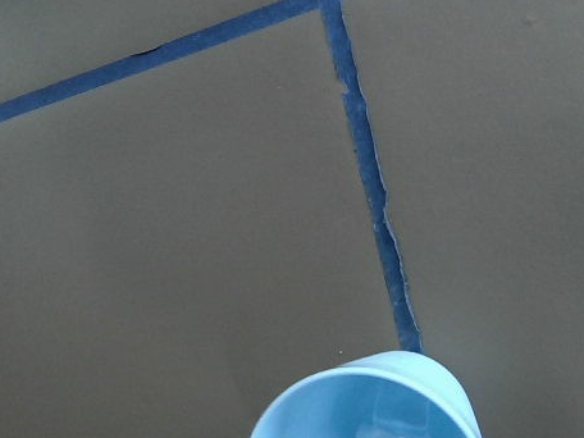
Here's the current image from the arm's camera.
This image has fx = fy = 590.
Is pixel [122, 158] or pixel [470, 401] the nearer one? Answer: Pixel [470, 401], by the look of it.
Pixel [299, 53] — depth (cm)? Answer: I'd say 27.2 cm.
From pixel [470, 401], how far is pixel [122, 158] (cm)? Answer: roughly 19.9 cm
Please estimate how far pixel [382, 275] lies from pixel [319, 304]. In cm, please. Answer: roughly 3.1 cm
